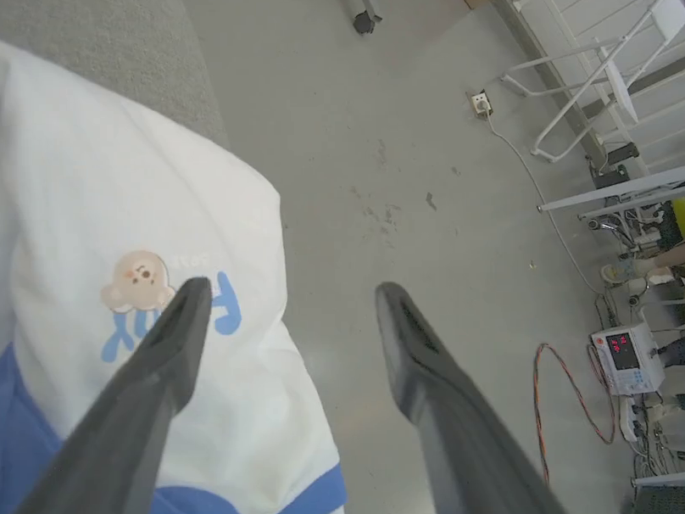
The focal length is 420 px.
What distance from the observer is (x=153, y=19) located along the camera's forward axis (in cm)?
24.9

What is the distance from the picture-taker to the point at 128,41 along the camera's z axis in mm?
223

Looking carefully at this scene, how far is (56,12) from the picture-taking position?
0.189 m

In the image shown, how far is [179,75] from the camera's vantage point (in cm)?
25.5

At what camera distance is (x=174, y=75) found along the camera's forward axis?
0.817 ft
